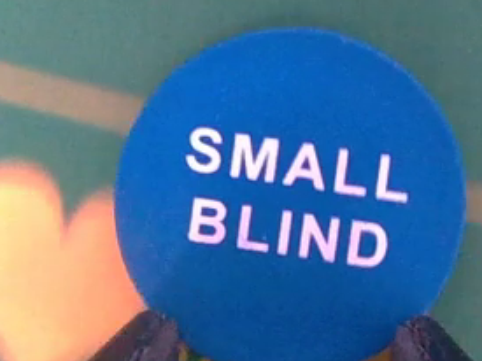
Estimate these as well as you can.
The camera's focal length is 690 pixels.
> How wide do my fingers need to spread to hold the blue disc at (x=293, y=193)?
approx. 45 millimeters
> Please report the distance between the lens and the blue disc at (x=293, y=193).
approx. 90 millimeters
